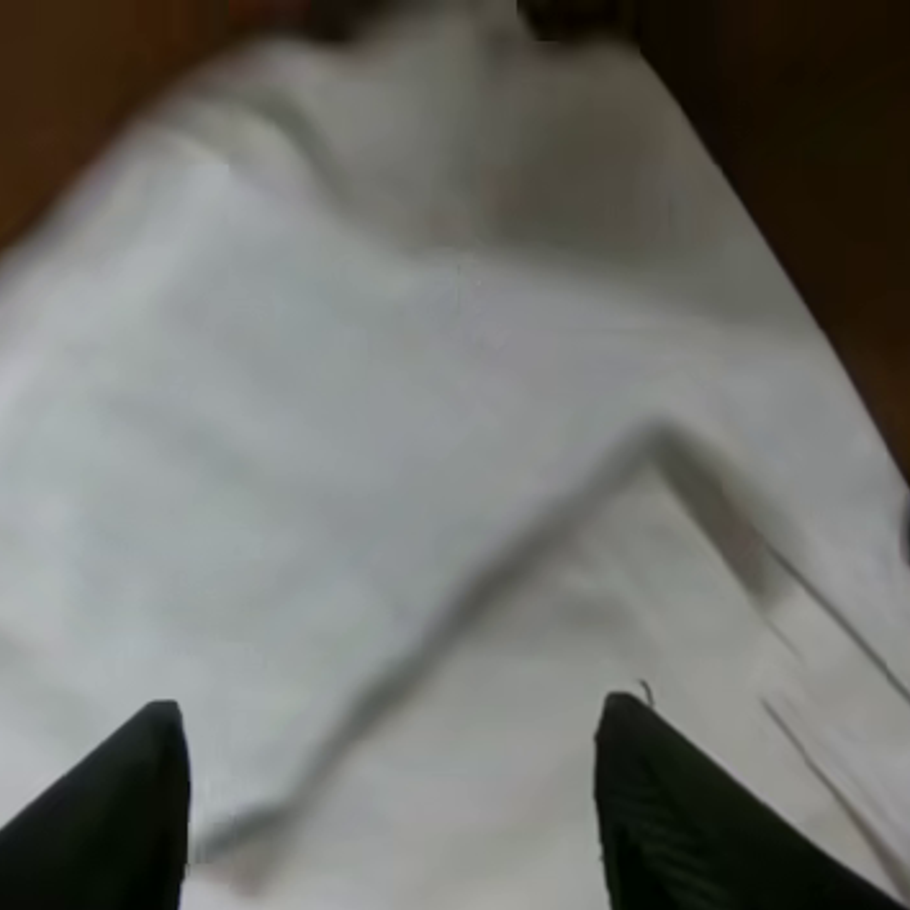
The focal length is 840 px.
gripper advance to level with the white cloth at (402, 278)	11 cm
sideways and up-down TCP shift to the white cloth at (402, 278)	0 cm right / 3 cm up
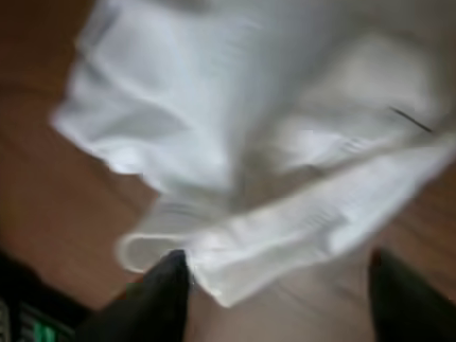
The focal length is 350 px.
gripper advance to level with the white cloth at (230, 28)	12 cm
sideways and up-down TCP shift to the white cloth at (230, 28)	2 cm left / 5 cm up
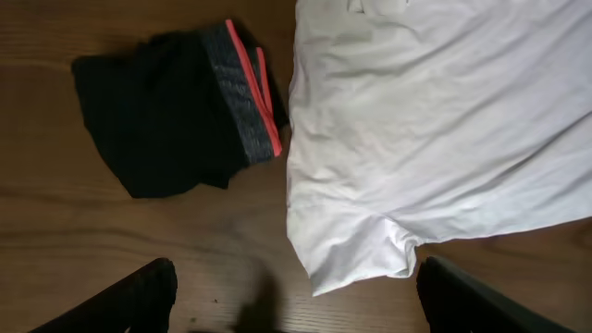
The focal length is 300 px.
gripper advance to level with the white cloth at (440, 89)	39 cm
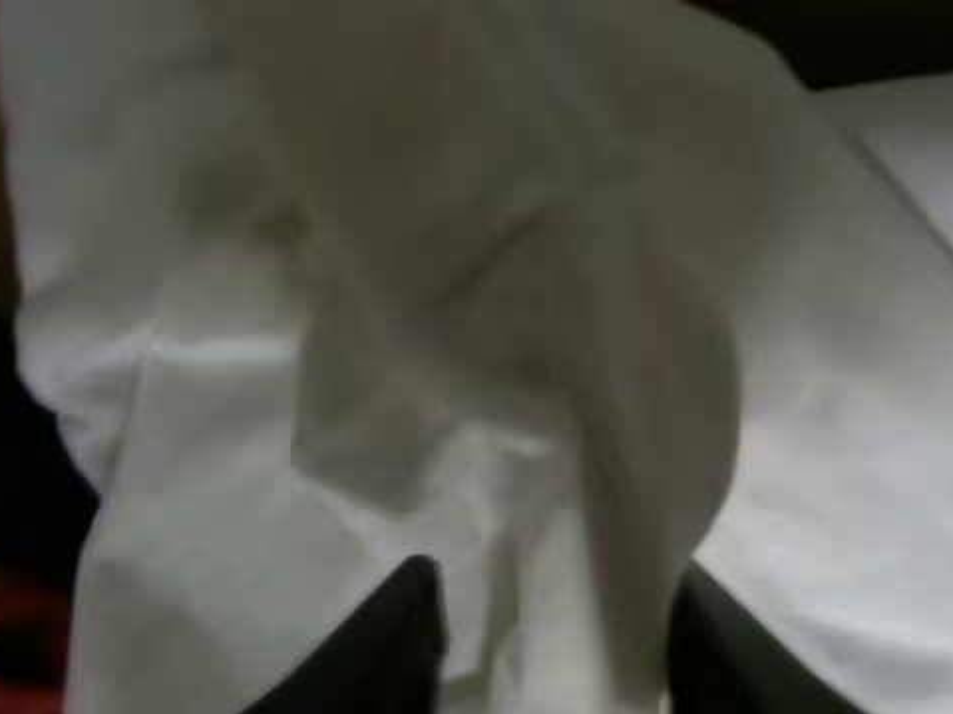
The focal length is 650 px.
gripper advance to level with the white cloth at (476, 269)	3 cm
